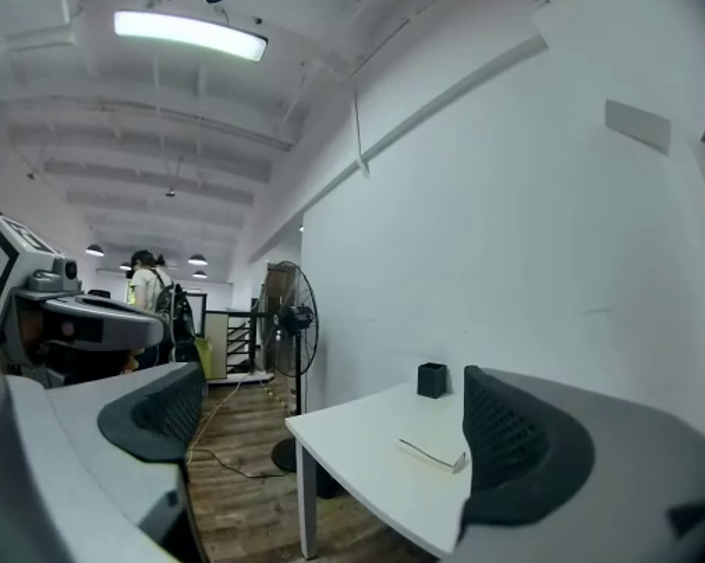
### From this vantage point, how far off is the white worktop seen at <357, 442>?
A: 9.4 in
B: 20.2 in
B: 20.2 in

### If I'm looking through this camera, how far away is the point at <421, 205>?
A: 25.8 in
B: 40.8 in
B: 40.8 in

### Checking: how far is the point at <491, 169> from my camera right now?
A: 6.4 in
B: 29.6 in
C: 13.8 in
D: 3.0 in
B: 29.6 in

